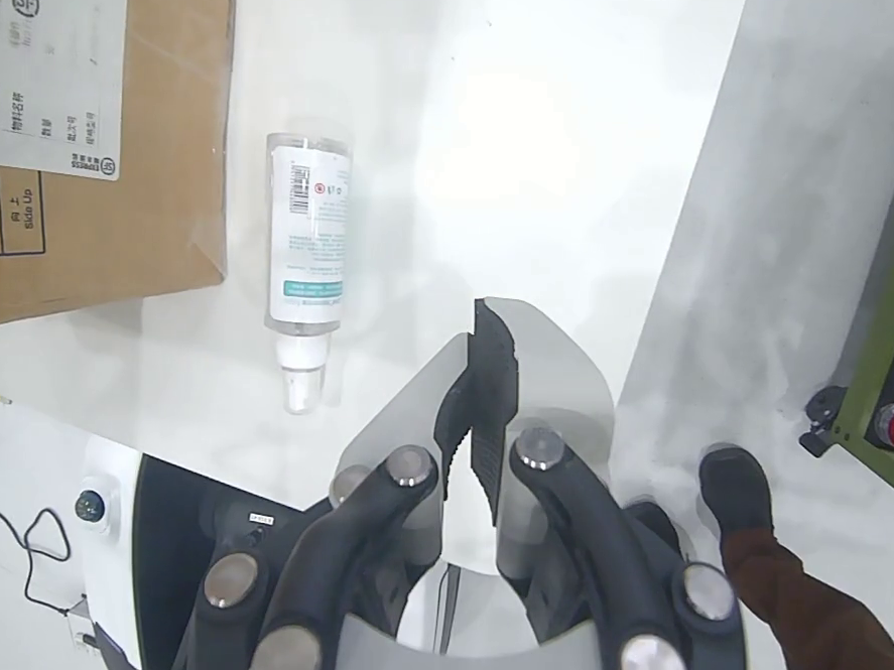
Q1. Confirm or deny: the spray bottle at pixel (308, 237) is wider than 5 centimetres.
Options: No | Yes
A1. No

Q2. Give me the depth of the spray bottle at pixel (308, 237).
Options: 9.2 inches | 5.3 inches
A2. 9.2 inches

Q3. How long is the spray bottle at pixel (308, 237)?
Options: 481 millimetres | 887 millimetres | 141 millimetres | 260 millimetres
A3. 141 millimetres

